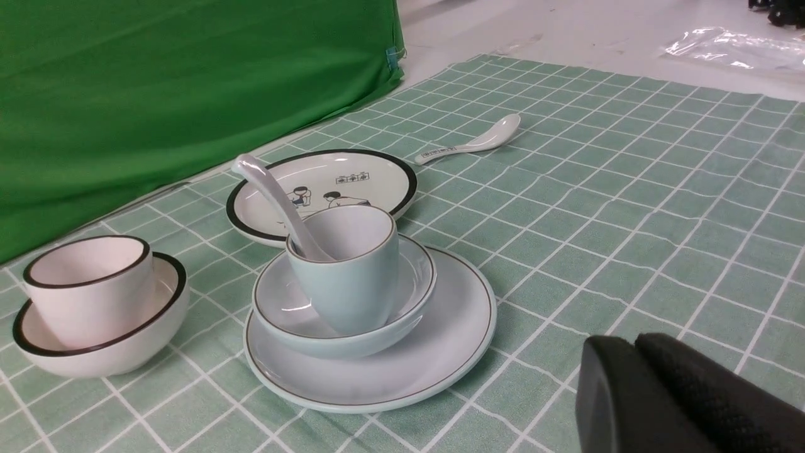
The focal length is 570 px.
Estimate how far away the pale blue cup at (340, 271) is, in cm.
36.9
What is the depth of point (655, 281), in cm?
44.2
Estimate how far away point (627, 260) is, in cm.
46.8
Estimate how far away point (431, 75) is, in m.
0.927
